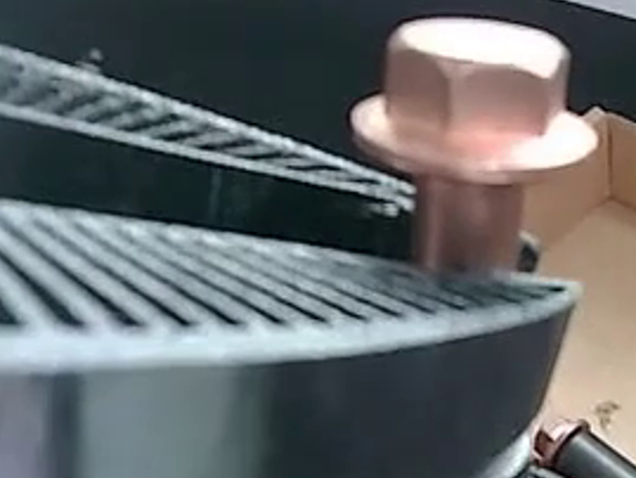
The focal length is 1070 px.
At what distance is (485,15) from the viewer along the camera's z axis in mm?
530

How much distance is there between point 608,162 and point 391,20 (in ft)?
0.543

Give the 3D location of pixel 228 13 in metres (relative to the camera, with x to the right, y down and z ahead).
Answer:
(-0.044, -0.114, 0.565)

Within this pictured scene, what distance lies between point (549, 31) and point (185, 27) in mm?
182

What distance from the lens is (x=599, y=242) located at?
1.353ft

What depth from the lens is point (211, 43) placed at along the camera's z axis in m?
0.544

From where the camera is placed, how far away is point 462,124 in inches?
3.75

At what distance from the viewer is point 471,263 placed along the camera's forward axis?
3.89 inches

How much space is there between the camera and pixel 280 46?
1.758 ft

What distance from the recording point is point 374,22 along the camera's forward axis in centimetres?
53.9

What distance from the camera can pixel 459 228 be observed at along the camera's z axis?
0.097 metres

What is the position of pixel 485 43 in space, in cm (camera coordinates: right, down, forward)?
(1.5, -1.8, 9.7)

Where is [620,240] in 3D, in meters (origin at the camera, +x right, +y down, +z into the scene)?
(0.118, 0.000, 0.411)

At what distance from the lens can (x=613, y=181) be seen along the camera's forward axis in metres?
0.417

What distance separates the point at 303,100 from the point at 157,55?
0.087 meters
